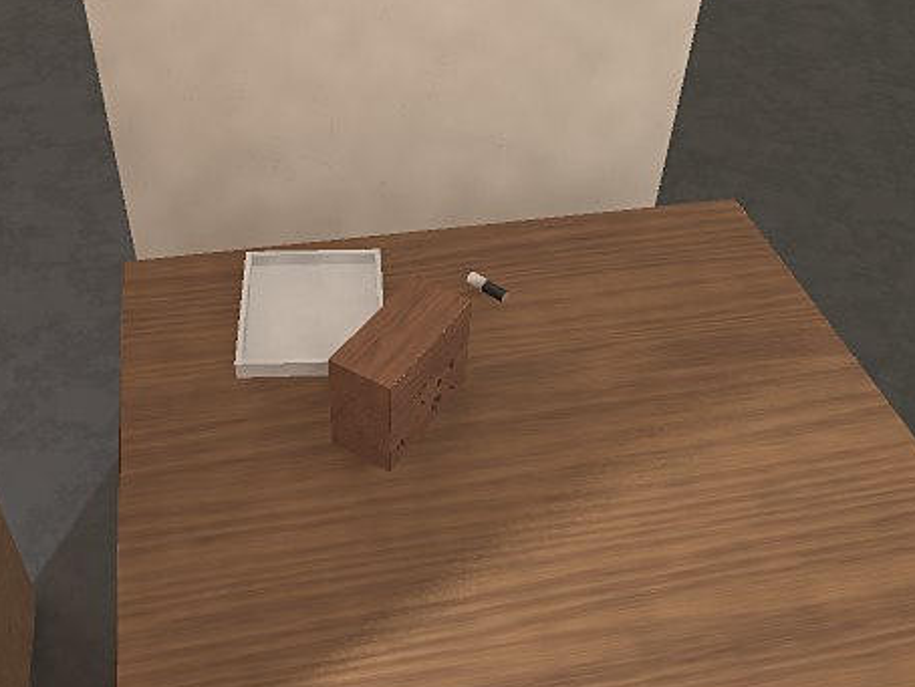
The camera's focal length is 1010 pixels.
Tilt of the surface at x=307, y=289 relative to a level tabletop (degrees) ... 0
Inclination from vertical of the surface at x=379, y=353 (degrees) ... 90
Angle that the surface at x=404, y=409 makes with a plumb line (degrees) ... 0
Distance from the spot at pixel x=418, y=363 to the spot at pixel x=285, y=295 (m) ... 0.275
